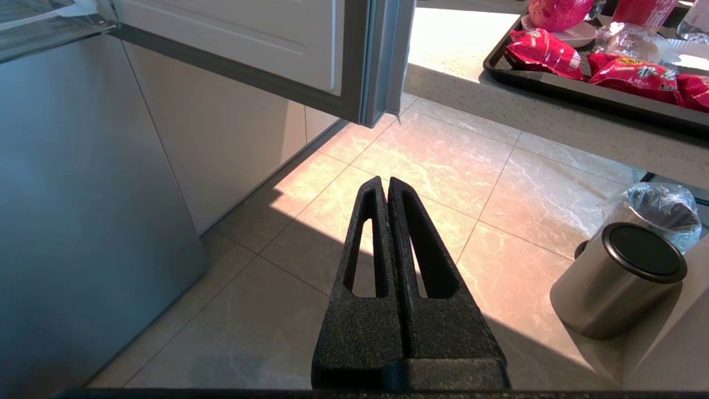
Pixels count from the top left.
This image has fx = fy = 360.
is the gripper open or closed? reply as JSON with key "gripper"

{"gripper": "closed"}

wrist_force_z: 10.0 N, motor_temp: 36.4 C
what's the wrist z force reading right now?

The wrist z force reads 10.0 N.

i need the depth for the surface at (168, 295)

40 in.

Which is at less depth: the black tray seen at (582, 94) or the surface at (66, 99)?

The black tray seen at (582, 94).

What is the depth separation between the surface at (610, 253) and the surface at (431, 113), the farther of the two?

38 in.

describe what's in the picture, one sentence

A black two-finger gripper points out over a sunlit tiled floor, with an open white door and cabinet panels on the left, and a counter holding a tray of red packets above a metal bin on the right.

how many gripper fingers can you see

two fingers

